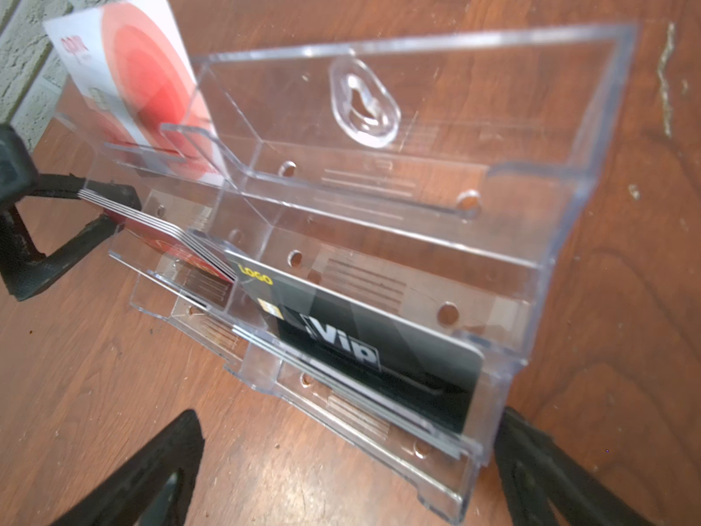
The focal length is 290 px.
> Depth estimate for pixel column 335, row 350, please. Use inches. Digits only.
4.2
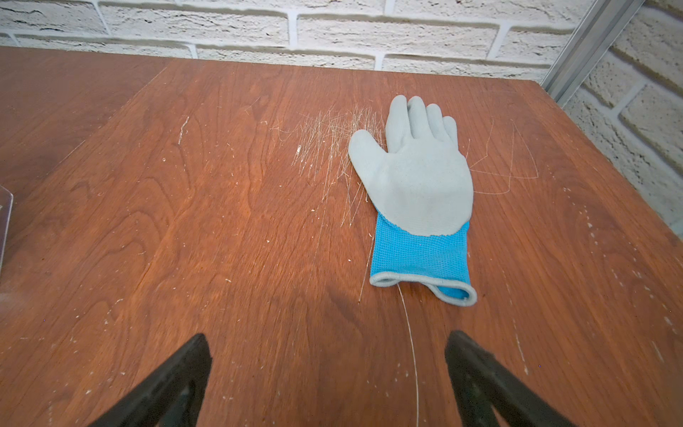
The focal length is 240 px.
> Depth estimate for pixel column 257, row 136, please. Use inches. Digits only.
11.2
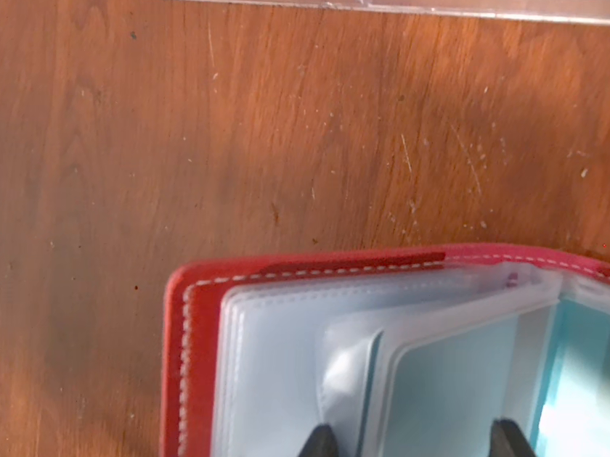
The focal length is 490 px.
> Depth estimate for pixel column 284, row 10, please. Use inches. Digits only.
6.4
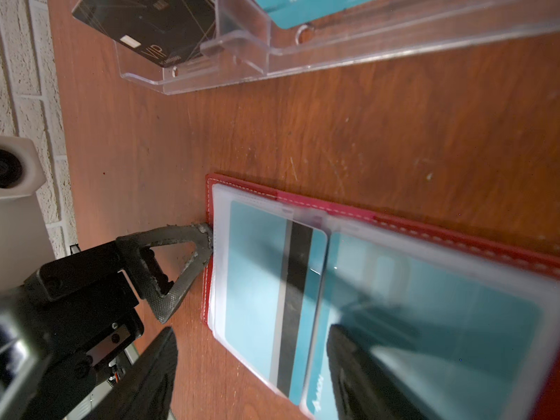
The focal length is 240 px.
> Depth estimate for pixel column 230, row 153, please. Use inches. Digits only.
5.2
